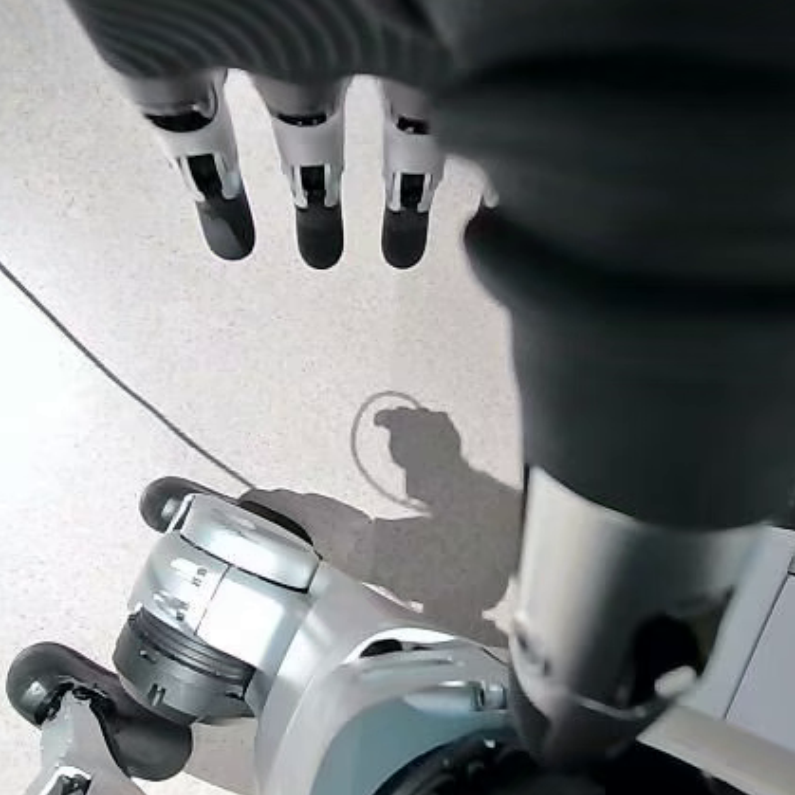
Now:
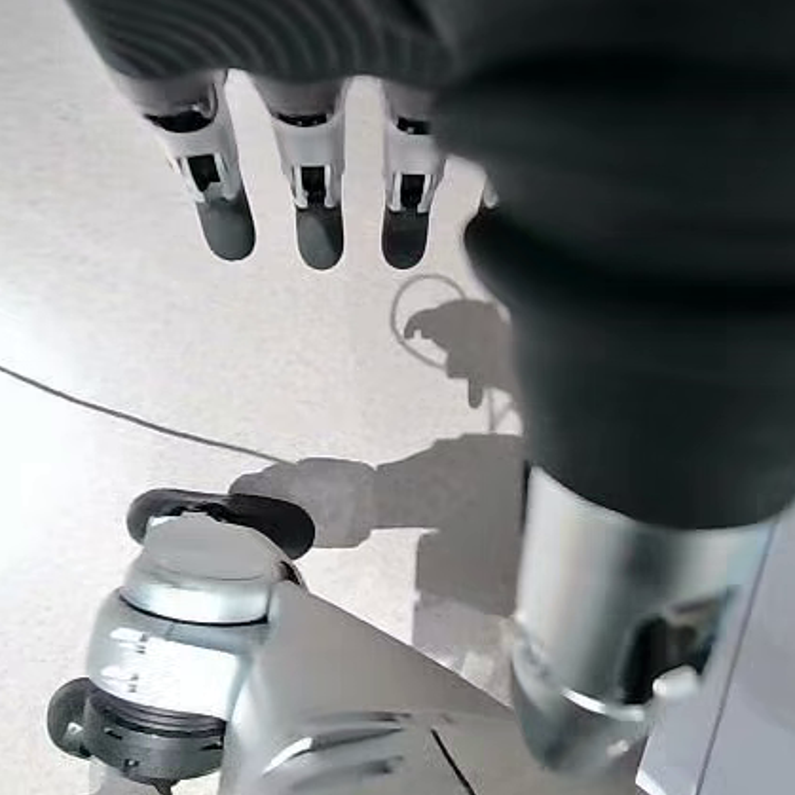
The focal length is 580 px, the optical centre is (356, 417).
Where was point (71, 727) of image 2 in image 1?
[34, 686]
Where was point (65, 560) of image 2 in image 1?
[72, 521]
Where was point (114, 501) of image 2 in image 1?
[135, 477]
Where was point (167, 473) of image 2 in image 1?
[192, 464]
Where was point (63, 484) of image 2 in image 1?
[93, 447]
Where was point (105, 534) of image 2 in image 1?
[117, 505]
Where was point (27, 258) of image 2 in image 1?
[127, 236]
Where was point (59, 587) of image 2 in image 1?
[59, 545]
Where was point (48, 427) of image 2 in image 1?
[97, 391]
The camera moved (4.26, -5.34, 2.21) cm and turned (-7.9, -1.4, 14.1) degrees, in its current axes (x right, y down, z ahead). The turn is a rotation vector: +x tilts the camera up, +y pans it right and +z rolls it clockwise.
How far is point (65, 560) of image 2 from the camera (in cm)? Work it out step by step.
Match in image 1: (72, 521)
Lens distortion: small
With the camera's turn undone = (72, 521) rotated by (7.9, 1.4, -14.1) degrees = (118, 502)
Parallax in y = 502 - 560 = -58 px
Pixels from centre = 502 - 417 = 85 px
Depth = (focal length * move down - pixels from centre * move ahead) / parallax = (580 * (-5.34) - 85 * 2.21) / (-58) = (-3097.2 - 187.85) / (-58) = -3285.05 / (-58) = 56.6 cm
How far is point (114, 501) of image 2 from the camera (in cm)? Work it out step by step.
Match in image 1: (135, 477)
Lens distortion: small
With the camera's turn undone = (135, 477) rotated by (7.9, 1.4, -14.1) degrees = (164, 447)
Parallax in y = 447 - 501 = -54 px
Pixels from centre = 447 - 417 = 30 px
Depth = (focal length * move down - pixels from centre * move ahead) / parallax = (580 * (-5.34) - 30 * 2.21) / (-54) = (-3097.2 - 66.3) / (-54) = -3163.5 / (-54) = 58.6 cm
